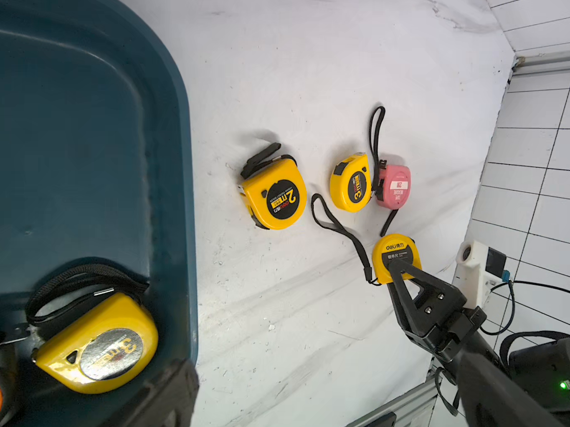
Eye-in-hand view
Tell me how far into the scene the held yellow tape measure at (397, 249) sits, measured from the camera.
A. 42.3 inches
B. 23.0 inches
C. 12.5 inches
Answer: C. 12.5 inches
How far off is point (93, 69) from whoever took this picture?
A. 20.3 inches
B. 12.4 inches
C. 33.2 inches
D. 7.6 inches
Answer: D. 7.6 inches
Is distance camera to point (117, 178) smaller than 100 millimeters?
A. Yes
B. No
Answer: B. No
